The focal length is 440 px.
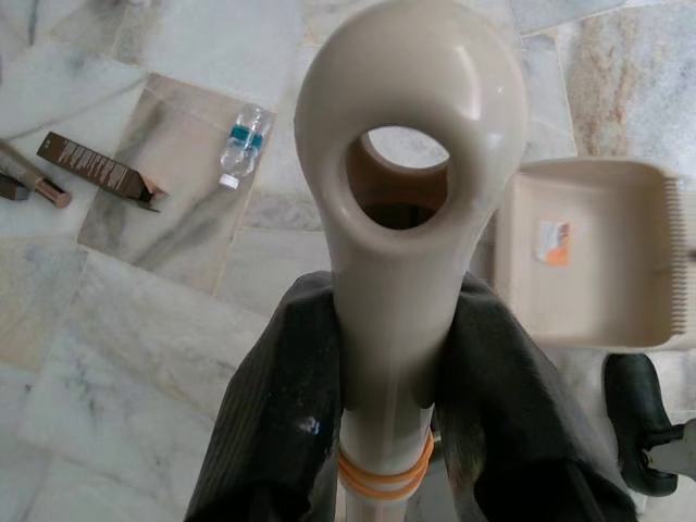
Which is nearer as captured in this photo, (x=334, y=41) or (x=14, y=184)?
(x=334, y=41)

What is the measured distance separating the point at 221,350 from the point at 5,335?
36.3 cm

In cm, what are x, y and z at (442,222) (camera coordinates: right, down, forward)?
(1.2, -0.5, 5.9)

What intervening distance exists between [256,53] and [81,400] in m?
0.63

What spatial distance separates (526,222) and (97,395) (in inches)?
27.67

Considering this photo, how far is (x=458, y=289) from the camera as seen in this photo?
6.8 centimetres

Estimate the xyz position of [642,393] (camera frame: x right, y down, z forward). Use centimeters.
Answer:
(39.4, 18.0, 59.5)

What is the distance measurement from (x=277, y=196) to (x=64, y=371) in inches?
17.46

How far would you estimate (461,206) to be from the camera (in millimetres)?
59

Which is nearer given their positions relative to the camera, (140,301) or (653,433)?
(653,433)

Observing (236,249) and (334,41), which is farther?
(236,249)

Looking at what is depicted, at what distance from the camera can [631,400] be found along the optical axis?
0.60m

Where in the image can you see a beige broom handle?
(405,131)

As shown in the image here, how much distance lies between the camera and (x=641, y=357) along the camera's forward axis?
2.004 feet

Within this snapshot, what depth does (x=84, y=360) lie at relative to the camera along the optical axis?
703mm

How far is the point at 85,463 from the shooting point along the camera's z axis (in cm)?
68.5

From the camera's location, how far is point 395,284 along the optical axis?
63mm

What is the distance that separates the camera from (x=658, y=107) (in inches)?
26.84
